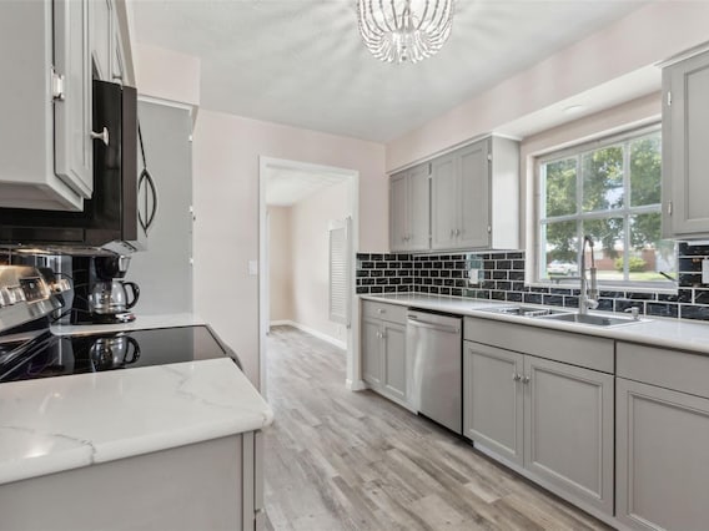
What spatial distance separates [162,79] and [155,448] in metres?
2.31

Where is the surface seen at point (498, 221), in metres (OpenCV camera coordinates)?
(1.09, -0.33, 2.84)

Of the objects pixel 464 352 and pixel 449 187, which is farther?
pixel 449 187

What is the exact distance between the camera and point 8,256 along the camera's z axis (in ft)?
4.15

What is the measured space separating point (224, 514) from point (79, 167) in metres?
0.75

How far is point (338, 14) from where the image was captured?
77.5 inches

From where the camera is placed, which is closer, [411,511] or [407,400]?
[411,511]

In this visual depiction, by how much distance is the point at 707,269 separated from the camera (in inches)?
73.3

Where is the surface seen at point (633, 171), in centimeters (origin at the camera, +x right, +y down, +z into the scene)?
(173, -58, 229)

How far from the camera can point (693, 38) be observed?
1.64 metres

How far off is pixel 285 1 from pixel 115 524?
2.10 meters

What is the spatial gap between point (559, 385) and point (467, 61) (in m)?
1.96

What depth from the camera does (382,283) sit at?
3998 mm

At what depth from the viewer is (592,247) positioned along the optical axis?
7.22ft

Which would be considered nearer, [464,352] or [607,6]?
[607,6]

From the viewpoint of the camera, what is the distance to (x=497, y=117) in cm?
266

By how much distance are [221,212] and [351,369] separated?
1.90 m

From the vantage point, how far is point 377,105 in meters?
3.04

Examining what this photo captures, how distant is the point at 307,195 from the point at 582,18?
5137 mm

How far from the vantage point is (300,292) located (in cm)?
735

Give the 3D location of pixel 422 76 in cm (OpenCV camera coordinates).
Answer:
(46, -127, 257)

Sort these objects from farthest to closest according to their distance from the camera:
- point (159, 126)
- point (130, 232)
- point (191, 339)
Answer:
1. point (159, 126)
2. point (191, 339)
3. point (130, 232)

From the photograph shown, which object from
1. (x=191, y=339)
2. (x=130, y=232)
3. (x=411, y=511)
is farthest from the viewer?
(x=411, y=511)
